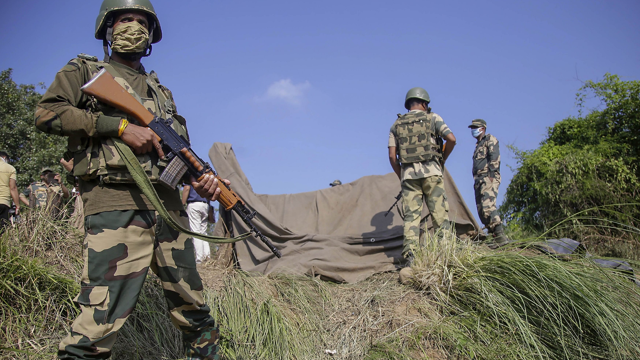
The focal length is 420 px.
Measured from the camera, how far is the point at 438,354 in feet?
9.39

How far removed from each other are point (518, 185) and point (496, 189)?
4.98 ft

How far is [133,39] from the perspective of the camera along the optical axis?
2.49 meters

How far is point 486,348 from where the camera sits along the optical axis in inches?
108

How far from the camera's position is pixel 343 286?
4.22 metres

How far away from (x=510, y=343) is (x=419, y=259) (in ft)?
3.35

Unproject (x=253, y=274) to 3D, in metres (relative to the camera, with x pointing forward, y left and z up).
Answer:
(4.36, 0.69, -0.98)

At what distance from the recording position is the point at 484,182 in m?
6.08

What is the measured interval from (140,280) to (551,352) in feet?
8.51

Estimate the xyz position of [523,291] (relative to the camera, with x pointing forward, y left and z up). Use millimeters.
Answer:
(2957, -1469, -807)

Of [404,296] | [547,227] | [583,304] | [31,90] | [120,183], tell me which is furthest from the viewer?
[31,90]

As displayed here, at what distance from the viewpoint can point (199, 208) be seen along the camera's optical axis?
20.1ft

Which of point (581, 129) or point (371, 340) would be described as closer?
point (371, 340)

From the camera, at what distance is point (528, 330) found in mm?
2720

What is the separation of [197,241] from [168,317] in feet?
8.12

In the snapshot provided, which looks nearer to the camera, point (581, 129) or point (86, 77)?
point (86, 77)

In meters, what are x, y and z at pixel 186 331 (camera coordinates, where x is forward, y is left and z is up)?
(2.45, 0.78, -0.89)

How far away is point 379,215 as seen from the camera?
17.9ft

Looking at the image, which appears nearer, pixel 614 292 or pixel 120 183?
pixel 120 183

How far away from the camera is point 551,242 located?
11.5ft

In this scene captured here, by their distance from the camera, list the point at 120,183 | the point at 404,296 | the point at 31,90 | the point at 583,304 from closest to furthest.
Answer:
the point at 120,183 < the point at 583,304 < the point at 404,296 < the point at 31,90

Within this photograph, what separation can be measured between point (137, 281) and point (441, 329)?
2027mm

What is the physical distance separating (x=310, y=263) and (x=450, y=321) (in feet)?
6.04
